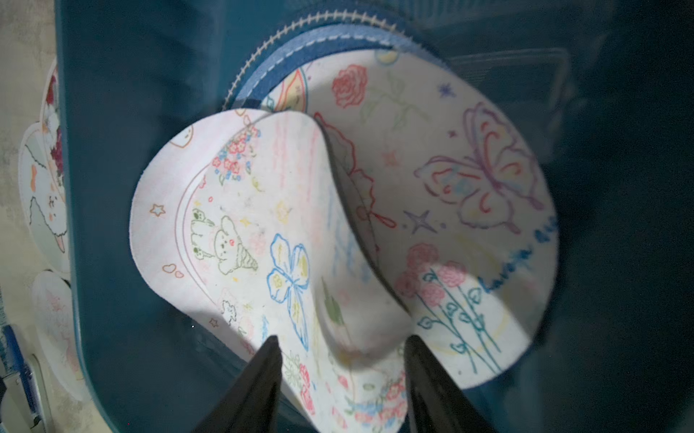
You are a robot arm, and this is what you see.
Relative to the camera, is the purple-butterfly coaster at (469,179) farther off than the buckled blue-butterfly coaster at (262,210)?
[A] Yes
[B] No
B

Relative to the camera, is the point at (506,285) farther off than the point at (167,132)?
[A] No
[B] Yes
A

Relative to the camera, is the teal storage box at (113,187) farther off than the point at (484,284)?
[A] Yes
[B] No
A

